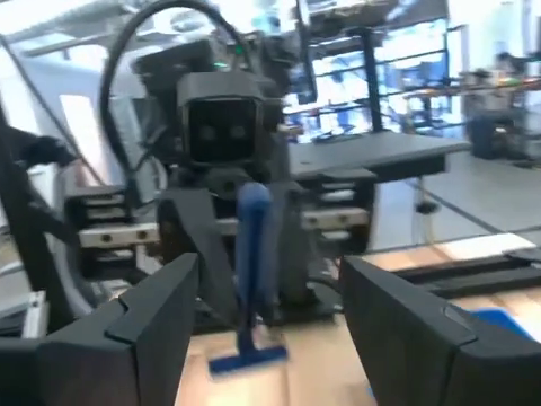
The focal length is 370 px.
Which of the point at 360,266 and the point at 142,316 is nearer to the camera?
the point at 142,316

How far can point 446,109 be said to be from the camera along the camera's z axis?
15.201 feet

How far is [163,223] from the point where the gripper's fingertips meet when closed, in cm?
10.1

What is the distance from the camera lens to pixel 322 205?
235mm

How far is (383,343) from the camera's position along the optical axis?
83mm

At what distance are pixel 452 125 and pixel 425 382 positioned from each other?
5.19 m

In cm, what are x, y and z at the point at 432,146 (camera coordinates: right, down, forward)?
(35.7, -12.7, 84.4)

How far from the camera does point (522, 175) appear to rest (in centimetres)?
382.0

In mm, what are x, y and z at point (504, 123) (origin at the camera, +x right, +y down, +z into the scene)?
(2616, -893, 4314)

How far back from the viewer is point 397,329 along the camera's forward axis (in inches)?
3.04

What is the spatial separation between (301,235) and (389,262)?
18.67 inches

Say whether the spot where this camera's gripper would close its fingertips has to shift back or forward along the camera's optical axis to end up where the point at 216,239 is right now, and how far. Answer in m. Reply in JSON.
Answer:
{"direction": "forward", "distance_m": 0.065}

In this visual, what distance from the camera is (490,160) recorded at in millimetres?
4553

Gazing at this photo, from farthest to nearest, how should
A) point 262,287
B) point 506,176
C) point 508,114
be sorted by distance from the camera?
point 508,114 > point 506,176 > point 262,287

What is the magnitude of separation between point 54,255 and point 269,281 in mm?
483

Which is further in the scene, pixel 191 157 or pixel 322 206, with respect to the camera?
pixel 322 206

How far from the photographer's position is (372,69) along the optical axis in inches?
48.01

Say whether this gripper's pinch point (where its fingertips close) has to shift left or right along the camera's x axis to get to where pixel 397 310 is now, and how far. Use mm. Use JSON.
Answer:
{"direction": "right", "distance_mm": 24}

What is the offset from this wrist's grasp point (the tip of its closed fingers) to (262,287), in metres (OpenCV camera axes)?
(-0.005, 0.015, 0.039)

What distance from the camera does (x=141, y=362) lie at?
2.41 inches

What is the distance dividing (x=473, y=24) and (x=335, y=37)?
414.0cm

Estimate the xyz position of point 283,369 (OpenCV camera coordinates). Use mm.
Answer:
(15, 197, 435)

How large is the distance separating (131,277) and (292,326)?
0.34m

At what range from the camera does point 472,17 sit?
14.340 ft

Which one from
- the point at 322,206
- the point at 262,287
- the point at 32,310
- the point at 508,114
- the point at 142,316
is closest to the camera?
the point at 142,316

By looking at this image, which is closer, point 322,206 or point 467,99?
point 322,206

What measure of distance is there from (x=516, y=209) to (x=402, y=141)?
2.59 metres
